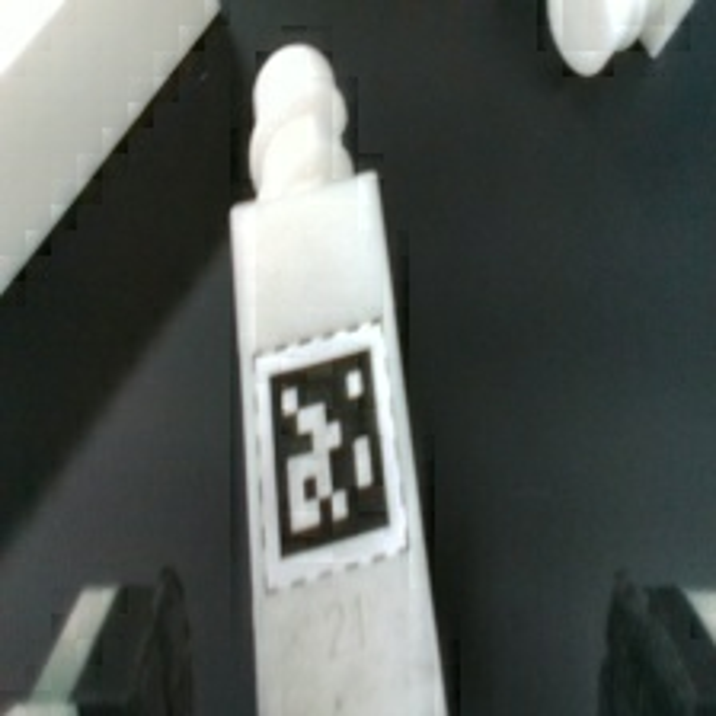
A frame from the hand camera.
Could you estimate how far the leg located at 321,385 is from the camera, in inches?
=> ~3.7 in
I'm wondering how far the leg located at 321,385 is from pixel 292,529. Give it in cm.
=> ~1.6 cm
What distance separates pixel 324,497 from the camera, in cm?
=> ~8.9 cm
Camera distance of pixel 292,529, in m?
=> ~0.088 m
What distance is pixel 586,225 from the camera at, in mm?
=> ~137 mm
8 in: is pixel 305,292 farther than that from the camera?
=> Nope
